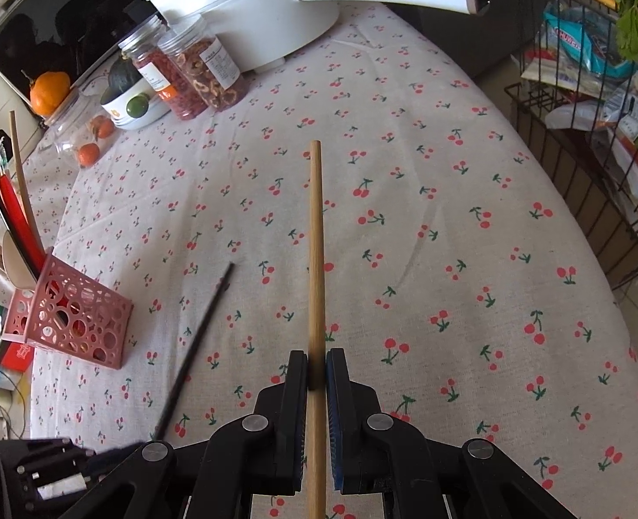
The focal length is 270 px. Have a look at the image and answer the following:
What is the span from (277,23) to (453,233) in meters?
0.31

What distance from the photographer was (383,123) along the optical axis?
10.00 inches

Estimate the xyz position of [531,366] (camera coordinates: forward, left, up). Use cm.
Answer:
(13.6, -11.2, -5.5)

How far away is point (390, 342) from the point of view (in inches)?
6.84

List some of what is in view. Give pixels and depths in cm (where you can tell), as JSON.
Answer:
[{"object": "pink holder", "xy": [71, 318], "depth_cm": 19.6}, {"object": "wooden chopstick", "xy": [315, 257]}, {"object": "black wire rack", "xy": [584, 161]}, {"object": "white pot", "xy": [253, 17], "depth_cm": 28.6}]

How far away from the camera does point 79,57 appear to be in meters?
0.42

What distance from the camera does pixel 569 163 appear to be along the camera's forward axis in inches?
11.71

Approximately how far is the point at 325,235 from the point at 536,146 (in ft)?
1.16

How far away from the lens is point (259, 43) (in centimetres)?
31.9

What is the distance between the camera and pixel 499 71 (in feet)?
2.04

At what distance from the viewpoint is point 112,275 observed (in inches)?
11.59

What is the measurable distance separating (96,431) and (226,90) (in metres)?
0.39

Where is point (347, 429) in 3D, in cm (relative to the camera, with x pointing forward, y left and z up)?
(8.1, -0.8, -4.8)

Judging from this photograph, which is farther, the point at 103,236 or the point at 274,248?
the point at 103,236

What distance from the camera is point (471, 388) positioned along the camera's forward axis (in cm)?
14.4

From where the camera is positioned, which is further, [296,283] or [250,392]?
[296,283]

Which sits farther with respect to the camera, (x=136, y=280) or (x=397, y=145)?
(x=136, y=280)

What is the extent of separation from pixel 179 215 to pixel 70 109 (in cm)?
35.3
